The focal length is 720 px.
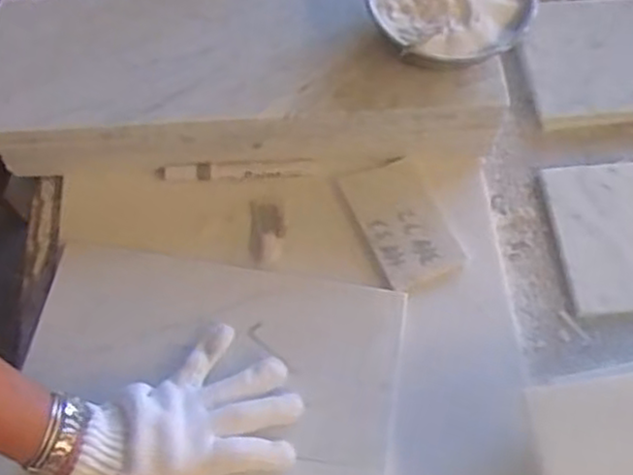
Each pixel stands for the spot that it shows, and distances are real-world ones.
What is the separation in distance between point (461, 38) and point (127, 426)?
1.341 ft

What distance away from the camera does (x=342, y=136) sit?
64.8cm

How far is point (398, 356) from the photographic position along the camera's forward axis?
1.976ft

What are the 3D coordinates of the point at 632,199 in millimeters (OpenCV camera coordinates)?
(303, -37, 684)

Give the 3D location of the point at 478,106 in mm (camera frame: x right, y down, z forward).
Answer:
(143, -116, 633)

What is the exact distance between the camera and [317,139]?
649 mm

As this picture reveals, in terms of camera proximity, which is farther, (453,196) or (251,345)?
(453,196)

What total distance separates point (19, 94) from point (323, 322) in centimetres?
32.8

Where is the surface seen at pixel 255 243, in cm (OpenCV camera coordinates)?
(-5.6, 0.6, 66.0)

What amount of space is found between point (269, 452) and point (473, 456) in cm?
15.9

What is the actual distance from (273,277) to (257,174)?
0.108m

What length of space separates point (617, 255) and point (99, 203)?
0.490 m

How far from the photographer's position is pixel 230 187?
0.676 meters

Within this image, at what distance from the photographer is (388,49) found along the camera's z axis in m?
0.646

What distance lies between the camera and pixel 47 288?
643 mm

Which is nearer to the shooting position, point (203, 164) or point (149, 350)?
point (149, 350)

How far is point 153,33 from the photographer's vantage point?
0.657m

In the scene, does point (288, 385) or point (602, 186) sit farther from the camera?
point (602, 186)

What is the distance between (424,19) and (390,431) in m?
0.345

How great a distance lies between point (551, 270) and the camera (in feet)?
2.162

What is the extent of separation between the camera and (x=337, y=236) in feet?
2.152
